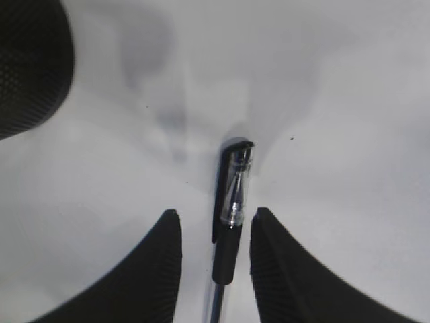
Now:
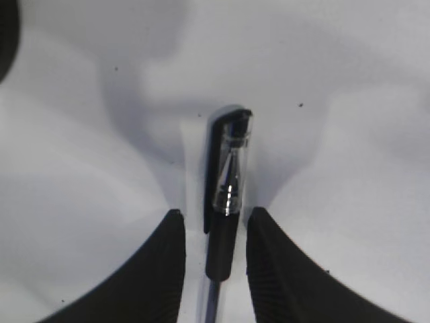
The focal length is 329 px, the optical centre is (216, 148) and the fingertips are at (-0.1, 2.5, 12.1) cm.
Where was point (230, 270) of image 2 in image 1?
[233, 274]
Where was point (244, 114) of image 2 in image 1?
[248, 145]
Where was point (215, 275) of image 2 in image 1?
[220, 279]
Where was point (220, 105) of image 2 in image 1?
[229, 137]
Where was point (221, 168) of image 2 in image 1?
[228, 188]
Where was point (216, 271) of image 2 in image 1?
[221, 276]
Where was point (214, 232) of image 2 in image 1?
[220, 242]
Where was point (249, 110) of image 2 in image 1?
[252, 142]
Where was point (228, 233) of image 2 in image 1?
[232, 243]
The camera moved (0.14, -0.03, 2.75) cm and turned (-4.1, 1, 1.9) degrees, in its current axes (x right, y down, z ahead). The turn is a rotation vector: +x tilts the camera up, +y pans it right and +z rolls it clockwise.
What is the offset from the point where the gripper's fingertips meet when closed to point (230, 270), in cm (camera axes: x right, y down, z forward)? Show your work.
In image 1: (233, 274)
Lens distortion: small
Without the rotation = (233, 274) rotated by (4.1, -1, -1.9) degrees = (231, 247)
Parallax in y = 247 − 270 = -23 px
Pixels from centre = 247 − 148 = 99 px
Depth = (focal length × move down − pixels from centre × move ahead) ÷ parallax = (329 × (-0.03) − 99 × 2.75) ÷ (-23) = (-9.87 − 272.25) ÷ (-23) = -282.12 ÷ (-23) = 12.3 cm
Right of the camera = (x − centre x) × depth ÷ focal length = (230 − 216) × 12.3 ÷ 329 = 0.5 cm
Down from the camera = (y − centre y) × depth ÷ focal length = (270 − 148) × 12.3 ÷ 329 = 4.6 cm
From the fingertips = (right, down, depth) − fingertips = (0.5, 4.6, 12.3) − (-0.1, 2.5, 12.1) = (0.6, 2.1, 0.2) cm
Would the fingertips close on that exact spot? no
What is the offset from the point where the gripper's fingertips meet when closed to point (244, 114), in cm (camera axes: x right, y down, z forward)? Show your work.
In image 1: (248, 145)
Lens distortion: small
Without the rotation = (248, 145) rotated by (4.1, -1, -1.9) degrees = (242, 120)
Parallax in y = 120 − 114 = 6 px, too small to triangulate
Depth ≈ 10.5 cm
Right of the camera = (x − centre x) × depth ÷ focal length = (244 − 216) × 10.5 ÷ 329 = 0.9 cm
Down from the camera = (y − centre y) × depth ÷ focal length = (114 − 148) × 10.5 ÷ 329 = -1.1 cm
From the fingertips = (right, down, depth) − fingertips = (0.9, -1.1, 10.5) − (-0.1, 2.5, 12.1) = (1.0, -3.6, -1.6) cm
Would the fingertips close on that exact spot? no
